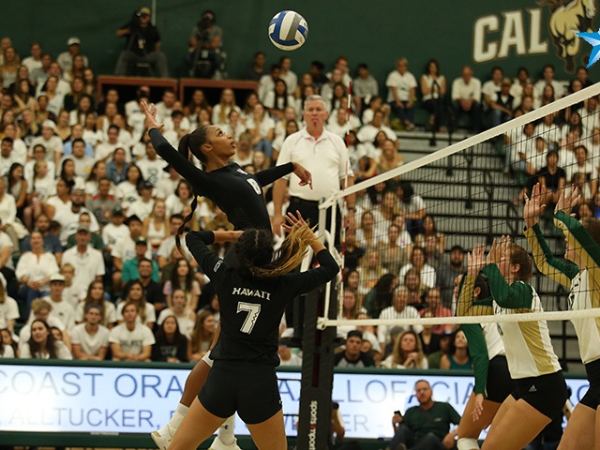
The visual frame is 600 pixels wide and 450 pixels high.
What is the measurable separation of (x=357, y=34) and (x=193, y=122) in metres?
6.22

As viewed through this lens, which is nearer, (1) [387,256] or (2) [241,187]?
(2) [241,187]

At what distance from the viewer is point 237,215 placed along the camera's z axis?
7.29 m

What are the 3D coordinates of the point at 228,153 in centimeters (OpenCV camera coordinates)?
(-53, -53, 733)

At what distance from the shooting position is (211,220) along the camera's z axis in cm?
1593

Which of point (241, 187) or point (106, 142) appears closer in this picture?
point (241, 187)

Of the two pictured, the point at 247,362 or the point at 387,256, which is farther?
the point at 387,256

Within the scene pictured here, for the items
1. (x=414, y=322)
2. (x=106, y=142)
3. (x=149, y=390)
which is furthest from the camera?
(x=106, y=142)

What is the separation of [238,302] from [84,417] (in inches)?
238

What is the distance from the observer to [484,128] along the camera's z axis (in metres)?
21.8

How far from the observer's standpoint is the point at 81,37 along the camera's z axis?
22.7m

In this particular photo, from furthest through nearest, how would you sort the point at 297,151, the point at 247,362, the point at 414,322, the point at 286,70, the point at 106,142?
1. the point at 286,70
2. the point at 106,142
3. the point at 297,151
4. the point at 414,322
5. the point at 247,362

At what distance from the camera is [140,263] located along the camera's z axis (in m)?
14.5

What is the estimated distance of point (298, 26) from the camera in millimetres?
9391

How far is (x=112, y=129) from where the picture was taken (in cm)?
1788

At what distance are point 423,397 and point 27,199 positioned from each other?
25.3ft

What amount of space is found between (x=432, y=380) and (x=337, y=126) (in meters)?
7.66

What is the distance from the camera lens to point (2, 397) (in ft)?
38.4

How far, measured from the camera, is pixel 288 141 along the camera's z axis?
1009cm

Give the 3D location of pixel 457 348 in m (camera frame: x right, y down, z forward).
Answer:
(2.12, 1.66, 13.50)

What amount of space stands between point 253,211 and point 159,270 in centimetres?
795

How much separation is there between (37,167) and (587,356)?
38.8ft

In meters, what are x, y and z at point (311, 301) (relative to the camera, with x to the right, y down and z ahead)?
(0.11, 0.70, 9.13)
